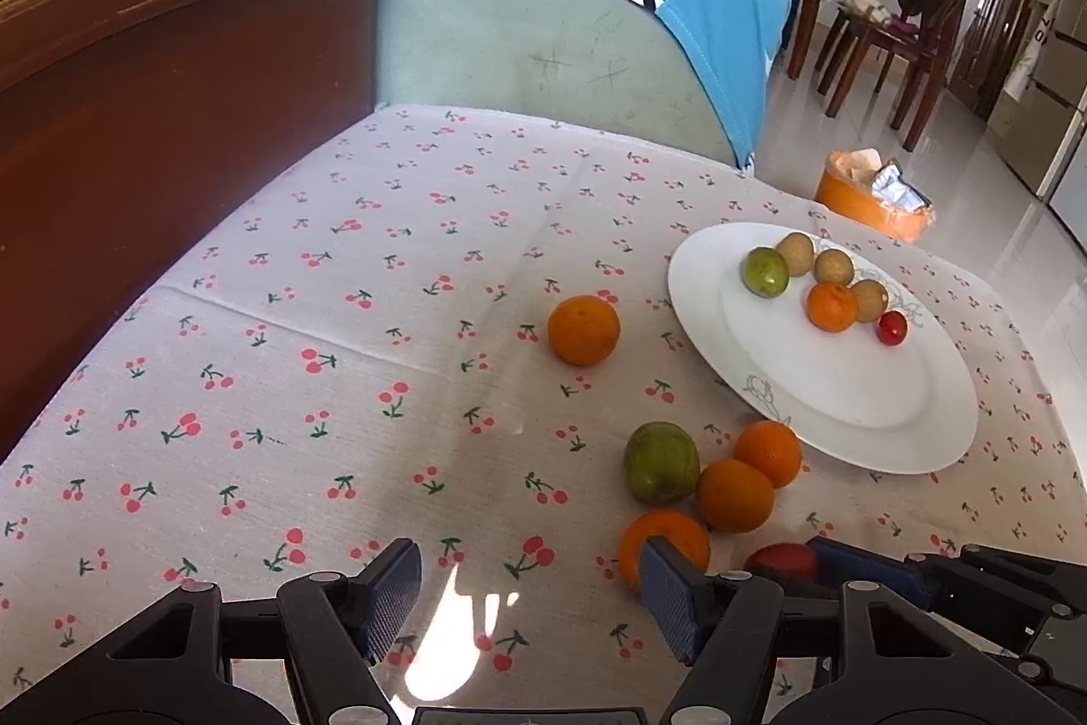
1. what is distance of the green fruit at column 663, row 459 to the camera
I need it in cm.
It's about 21.2 centimeters away.
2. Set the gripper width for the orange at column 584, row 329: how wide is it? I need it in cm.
It's about 3.3 centimeters across.
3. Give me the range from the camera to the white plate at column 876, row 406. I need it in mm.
274 millimeters, roughly.
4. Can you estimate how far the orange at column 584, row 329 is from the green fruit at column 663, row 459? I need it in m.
Estimated: 0.075 meters.
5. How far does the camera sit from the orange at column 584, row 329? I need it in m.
That's 0.257 meters.
